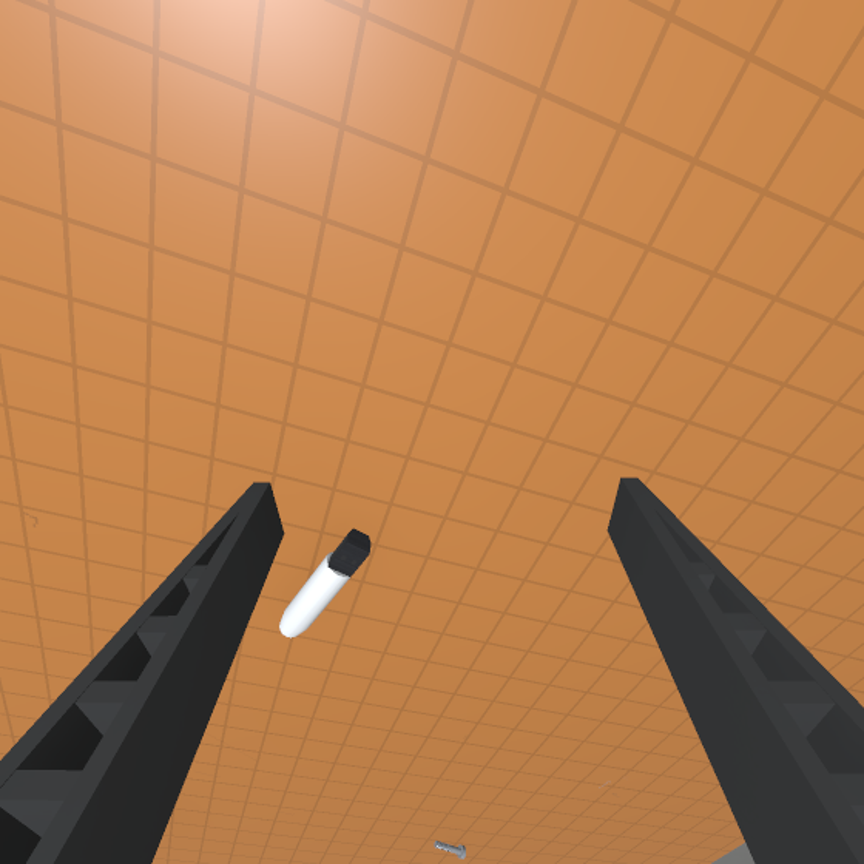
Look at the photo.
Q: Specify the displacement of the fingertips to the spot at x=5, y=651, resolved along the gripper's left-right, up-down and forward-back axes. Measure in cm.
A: 16.2 centimetres left, 7.9 centimetres down and 0.7 centimetres forward
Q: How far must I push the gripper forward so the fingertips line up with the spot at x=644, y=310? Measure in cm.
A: approximately 1.8 centimetres
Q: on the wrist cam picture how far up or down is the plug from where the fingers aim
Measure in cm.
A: 3.4 centimetres down
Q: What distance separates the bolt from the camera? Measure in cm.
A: approximately 24.7 centimetres
